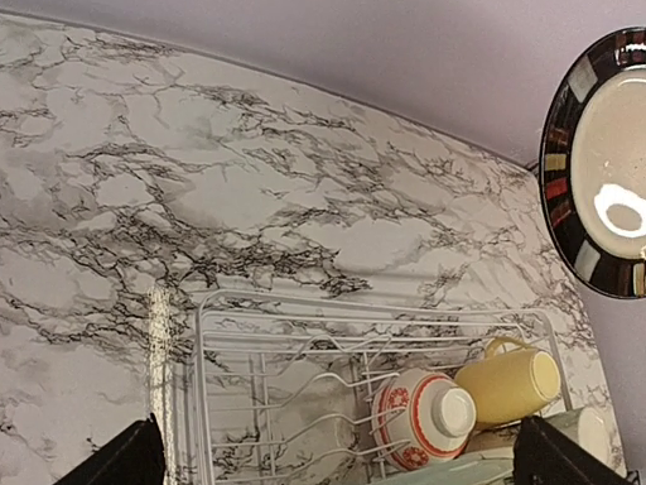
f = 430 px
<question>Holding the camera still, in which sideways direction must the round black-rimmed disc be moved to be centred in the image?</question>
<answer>left</answer>
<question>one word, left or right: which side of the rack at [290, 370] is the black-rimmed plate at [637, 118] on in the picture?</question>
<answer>right</answer>
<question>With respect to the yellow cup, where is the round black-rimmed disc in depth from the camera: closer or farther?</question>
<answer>closer</answer>
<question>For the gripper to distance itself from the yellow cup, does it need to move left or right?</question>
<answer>left</answer>
